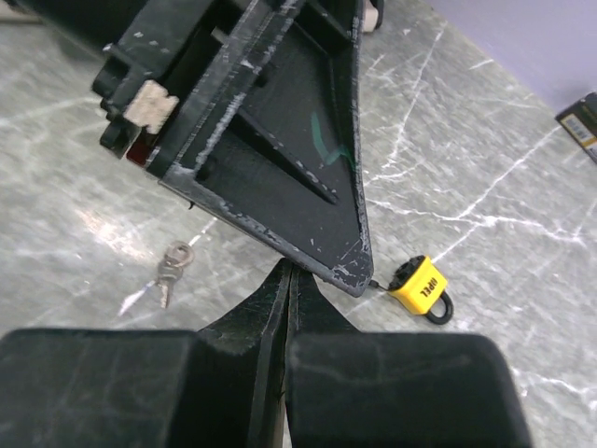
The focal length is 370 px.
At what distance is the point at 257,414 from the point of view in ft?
0.205

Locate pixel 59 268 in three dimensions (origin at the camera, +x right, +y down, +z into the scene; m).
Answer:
(-0.186, 0.035, 0.274)

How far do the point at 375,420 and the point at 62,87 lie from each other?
40.0 cm

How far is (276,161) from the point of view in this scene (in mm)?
107

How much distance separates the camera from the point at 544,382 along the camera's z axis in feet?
1.220

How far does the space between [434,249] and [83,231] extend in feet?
1.084

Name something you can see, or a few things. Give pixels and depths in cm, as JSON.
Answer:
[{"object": "yellow padlock", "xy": [420, 285], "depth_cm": 33.6}, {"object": "key", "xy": [166, 271], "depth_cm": 29.7}]

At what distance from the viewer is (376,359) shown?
0.106ft

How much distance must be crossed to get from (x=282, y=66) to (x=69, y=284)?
255mm

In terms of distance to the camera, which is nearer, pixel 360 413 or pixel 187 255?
pixel 360 413

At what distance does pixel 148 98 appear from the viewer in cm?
7.5

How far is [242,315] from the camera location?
8.8 cm

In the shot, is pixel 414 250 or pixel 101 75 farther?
pixel 414 250

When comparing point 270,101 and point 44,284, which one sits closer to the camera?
point 270,101

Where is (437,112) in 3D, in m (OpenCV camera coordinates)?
(0.172, -0.143, 0.477)

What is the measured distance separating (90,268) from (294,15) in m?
0.265

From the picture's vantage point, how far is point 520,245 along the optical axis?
17.07 inches

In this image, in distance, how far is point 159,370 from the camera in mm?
32
